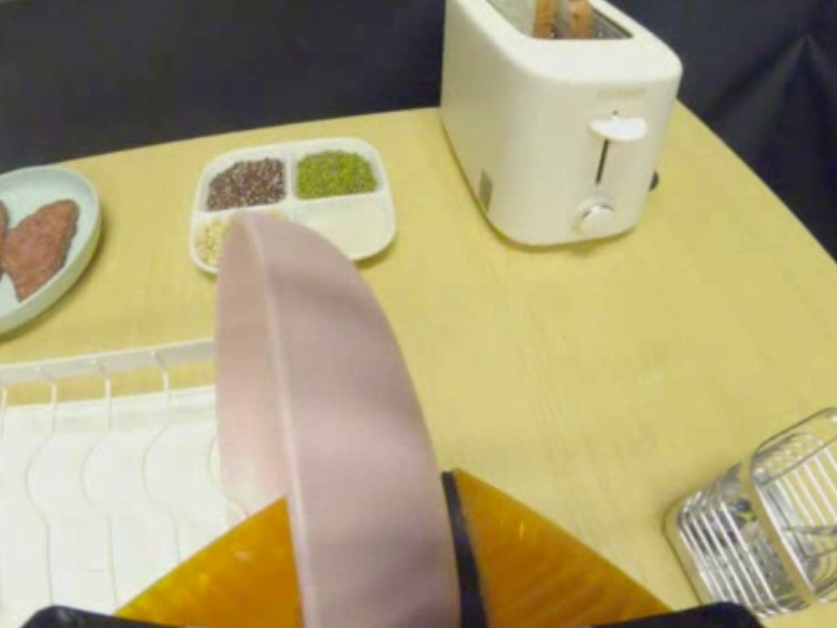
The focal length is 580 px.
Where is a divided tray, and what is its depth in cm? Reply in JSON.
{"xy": [293, 201], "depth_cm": 49.3}
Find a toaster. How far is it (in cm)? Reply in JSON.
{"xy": [554, 114], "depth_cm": 34.8}
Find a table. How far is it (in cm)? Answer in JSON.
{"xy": [596, 367], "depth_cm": 36.2}
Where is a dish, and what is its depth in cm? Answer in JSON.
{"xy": [0, 251], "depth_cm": 43.7}
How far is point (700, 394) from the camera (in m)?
0.34
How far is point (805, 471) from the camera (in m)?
0.27
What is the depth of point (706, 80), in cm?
75.6
